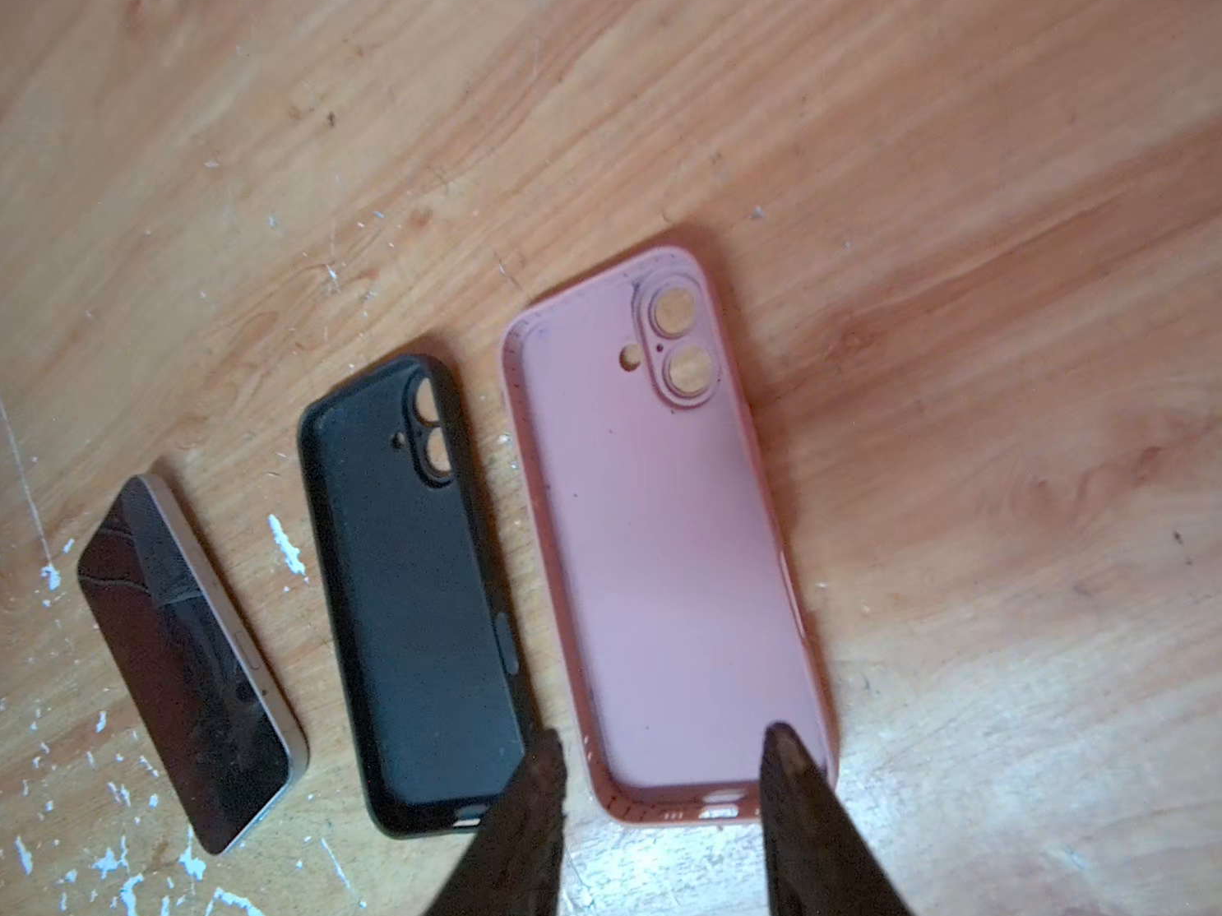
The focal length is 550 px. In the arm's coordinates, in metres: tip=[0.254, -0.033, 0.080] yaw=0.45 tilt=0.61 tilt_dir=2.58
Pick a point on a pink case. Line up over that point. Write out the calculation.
Pink case: pixel (662, 517)
Going straight down, the gripper lands at: (752, 643)
Error right in the picture ≈ -0.028 m
Error up in the picture ≈ 0.032 m
Picture right, in the arm's axes = (cos(yaw), sin(yaw)) = (cos(0.45), sin(0.45)) = (0.900, 0.435)
Picture up, in the arm's axes = (-sin(yaw), cos(yaw)) = (-0.435, 0.900)
Move = error right × picture right + error up × picture up = -0.028 × (0.900, 0.435) + 0.032 × (-0.435, 0.900) = (-0.039, 0.017) m
New position = tip + move = (0.254, -0.033) + (-0.039, 0.017) = (0.215, -0.016) m
Length of the move = √((-0.039)² + 0.017²) = 0.043 m
Already lined up (within 0.02 m)? 0.043 ≥ 0.02, so no
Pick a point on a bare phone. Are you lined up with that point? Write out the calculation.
Bare phone: pixel (185, 672)
Going straight down, the gripper lands at: (752, 643)
Error right in the picture ≈ -0.240 m
Error up in the picture ≈ -0.035 m
Picture right, in the arm's axes = (cos(yaw), sin(yaw)) = (cos(0.45), sin(0.45)) = (0.900, 0.435)
Picture up, in the arm's axes = (-sin(yaw), cos(yaw)) = (-0.435, 0.900)
Move = error right × picture right + error up × picture up = -0.240 × (0.900, 0.435) + (-0.035) × (-0.435, 0.900) = (-0.201, -0.136) m
New position = tip + move = (0.254, -0.033) + (-0.201, -0.136) = (0.053, -0.169) m
Length of the move = √((-0.201)² + (-0.136)²) = 0.243 m
Lined up (within 0.02 m)? 0.243 ≥ 0.02, so no
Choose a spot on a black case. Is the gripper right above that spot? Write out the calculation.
Black case: pixel (415, 559)
Going straight down, the gripper lands at: (752, 643)
Error right in the picture ≈ -0.120 m
Error up in the picture ≈ 0.016 m
Picture right, in the arm's axes = (cos(yaw), sin(yaw)) = (cos(0.45), sin(0.45)) = (0.900, 0.435)
Picture up, in the arm's axes = (-sin(yaw), cos(yaw)) = (-0.435, 0.900)
Move = error right × picture right + error up × picture up = -0.120 × (0.900, 0.435) + 0.016 × (-0.435, 0.900) = (-0.115, -0.038) m
New position = tip + move = (0.254, -0.033) + (-0.115, -0.038) = (0.139, -0.071) m
Length of the move = √((-0.115)² + (-0.038)²) = 0.121 m
Lined up (within 0.02 m)? 0.121 ≥ 0.02, so no
